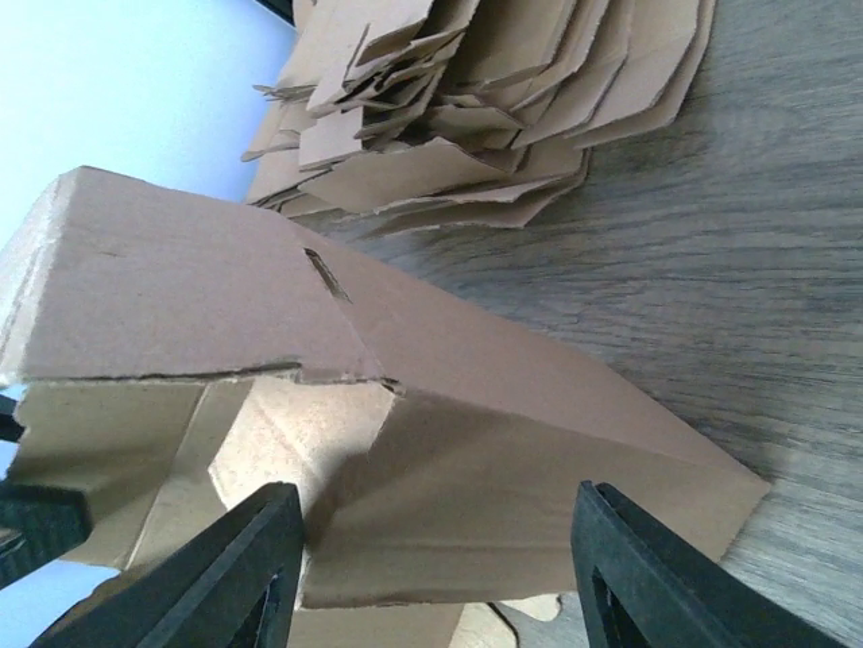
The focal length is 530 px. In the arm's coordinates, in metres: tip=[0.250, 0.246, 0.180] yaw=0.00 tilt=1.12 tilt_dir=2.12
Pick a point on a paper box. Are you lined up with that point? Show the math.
Paper box: pixel (208, 351)
Going straight down, the gripper lands at: (761, 544)
Error right in the picture ≈ -0.003 m
Error up in the picture ≈ 0.020 m
Picture right, in the arm's axes = (cos(yaw), sin(yaw)) = (cos(0.00), sin(0.00)) = (1.000, 0.000)
Picture up, in the arm's axes = (-sin(yaw), cos(yaw)) = (0.000, 1.000)
Move = error right · picture right + error up · picture up = -0.003 · (1.000, 0.000) + 0.020 · (0.000, 1.000) = (-0.003, 0.020) m
Target = tip + move = (0.250, 0.246) + (-0.003, 0.020) = (0.247, 0.266) m
Distance to move = √((-0.003)² + 0.020²) = 0.02022 m
Lined up (within 0.02 m)? 0.02022 ≥ 0.02, so no
